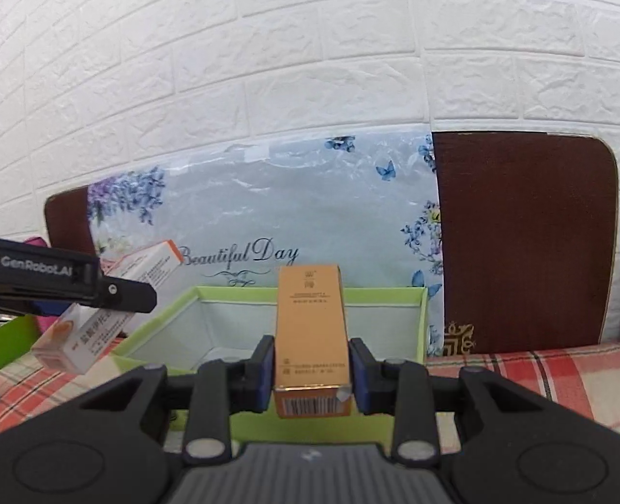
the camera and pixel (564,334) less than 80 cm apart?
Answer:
yes
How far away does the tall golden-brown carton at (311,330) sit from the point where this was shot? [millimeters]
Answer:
Roughly 134 mm.
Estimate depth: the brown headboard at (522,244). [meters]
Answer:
Roughly 0.323 m.
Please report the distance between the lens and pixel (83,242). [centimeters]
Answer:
Its depth is about 49.8 cm.
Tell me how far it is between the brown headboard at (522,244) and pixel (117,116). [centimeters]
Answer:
Approximately 54.1 cm.
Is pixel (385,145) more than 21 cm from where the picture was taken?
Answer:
yes
